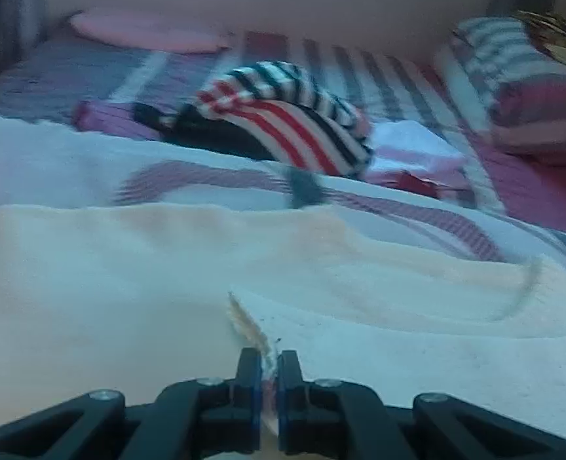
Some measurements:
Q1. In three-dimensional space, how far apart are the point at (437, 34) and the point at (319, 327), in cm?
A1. roughly 173.6 centimetres

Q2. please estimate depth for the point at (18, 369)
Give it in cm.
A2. roughly 17.4 centimetres

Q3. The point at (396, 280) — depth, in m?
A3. roughly 0.271 metres

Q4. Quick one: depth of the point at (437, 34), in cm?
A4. roughly 166.7 centimetres

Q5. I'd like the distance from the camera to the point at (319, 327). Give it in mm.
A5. roughly 221 millimetres

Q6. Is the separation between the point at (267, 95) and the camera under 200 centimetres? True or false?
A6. true

